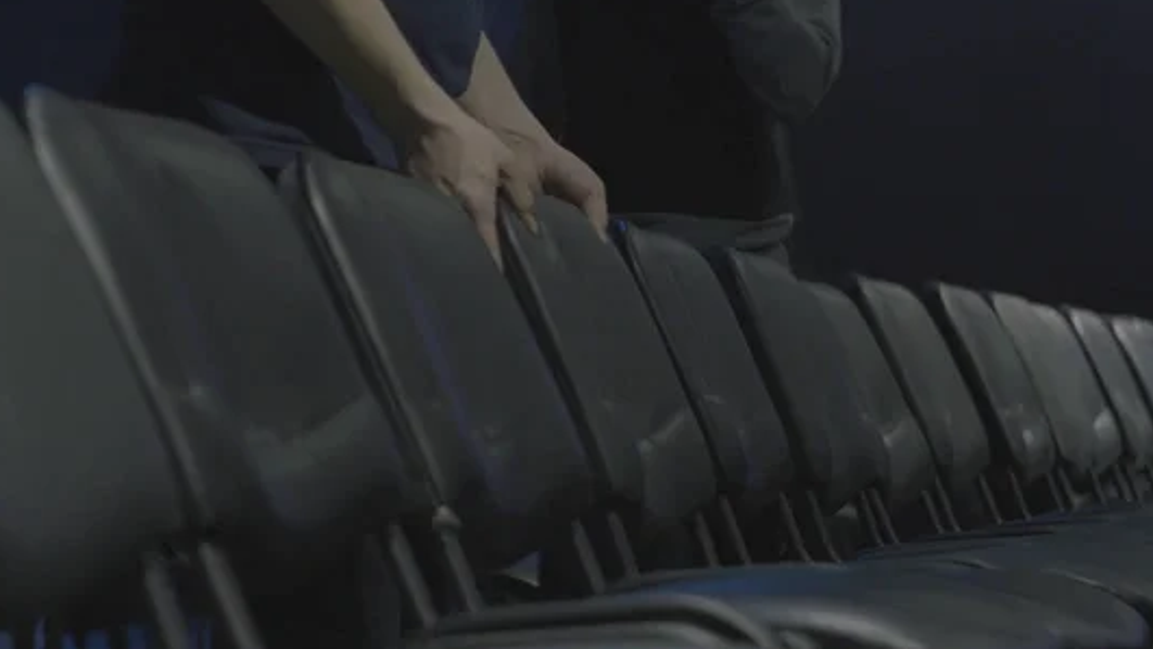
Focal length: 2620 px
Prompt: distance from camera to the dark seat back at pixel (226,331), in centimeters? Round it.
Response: 221 centimeters.

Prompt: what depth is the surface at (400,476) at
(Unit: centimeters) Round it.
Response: 230 centimeters.

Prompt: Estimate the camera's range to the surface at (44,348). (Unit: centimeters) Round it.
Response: 201 centimeters.

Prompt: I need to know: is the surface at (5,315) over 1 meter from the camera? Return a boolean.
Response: True

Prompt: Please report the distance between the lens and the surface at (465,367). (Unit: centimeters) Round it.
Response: 245 centimeters.

